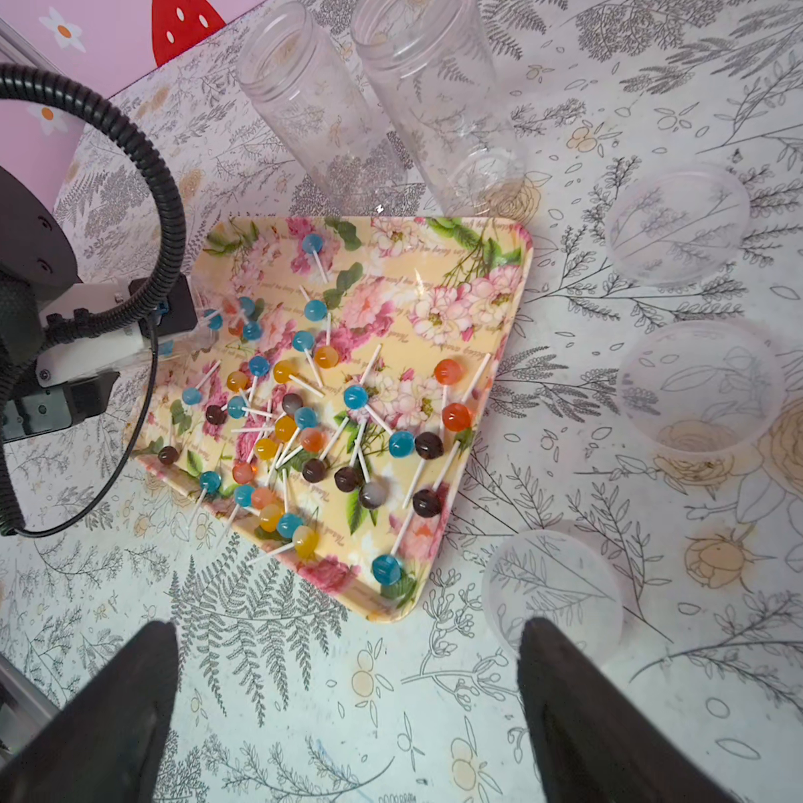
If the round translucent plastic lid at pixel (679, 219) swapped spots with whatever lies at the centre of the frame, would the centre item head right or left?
right
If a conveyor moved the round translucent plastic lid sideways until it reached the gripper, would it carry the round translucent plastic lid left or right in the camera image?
left
